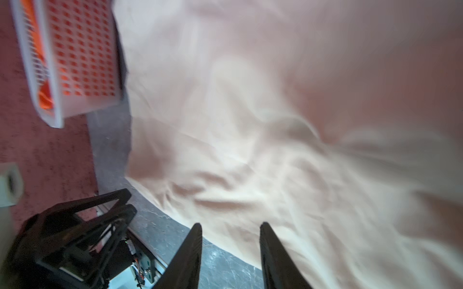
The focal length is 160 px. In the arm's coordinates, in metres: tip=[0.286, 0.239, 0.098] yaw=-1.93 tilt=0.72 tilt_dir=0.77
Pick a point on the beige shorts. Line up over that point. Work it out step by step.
Beige shorts: at (275, 125)
Going straight down, the gripper lands at: (279, 183)
Error right in the picture ≈ -0.007 m
Error up in the picture ≈ 0.052 m
Picture right, in the arm's axes = (cos(yaw), sin(yaw)) = (cos(-1.93), sin(-1.93)) = (-0.352, -0.936)
Picture up, in the arm's axes = (-sin(yaw), cos(yaw)) = (0.936, -0.352)
Move = error right × picture right + error up × picture up = -0.007 × (-0.352, -0.936) + 0.052 × (0.936, -0.352) = (0.051, -0.012) m
New position = tip + move = (0.286, 0.239) + (0.051, -0.012) = (0.337, 0.227) m
Distance to move = √(0.051² + (-0.012)²) = 0.052 m
Lined up before the move (within 0.02 m)? 0.052 ≥ 0.02, so no
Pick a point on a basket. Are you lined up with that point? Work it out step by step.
Basket: at (82, 63)
Going straight down, the gripper lands at: (279, 183)
Error right in the picture ≈ -0.308 m
Error up in the picture ≈ 0.138 m
Picture right, in the arm's axes = (cos(yaw), sin(yaw)) = (cos(-1.93), sin(-1.93)) = (-0.352, -0.936)
Picture up, in the arm's axes = (-sin(yaw), cos(yaw)) = (0.936, -0.352)
Move = error right × picture right + error up × picture up = -0.308 × (-0.352, -0.936) + 0.138 × (0.936, -0.352) = (0.238, 0.240) m
New position = tip + move = (0.286, 0.239) + (0.238, 0.240) = (0.524, 0.479) m
Distance to move = √(0.238² + 0.240²) = 0.338 m
Lined up (within 0.02 m)? 0.338 ≥ 0.02, so no
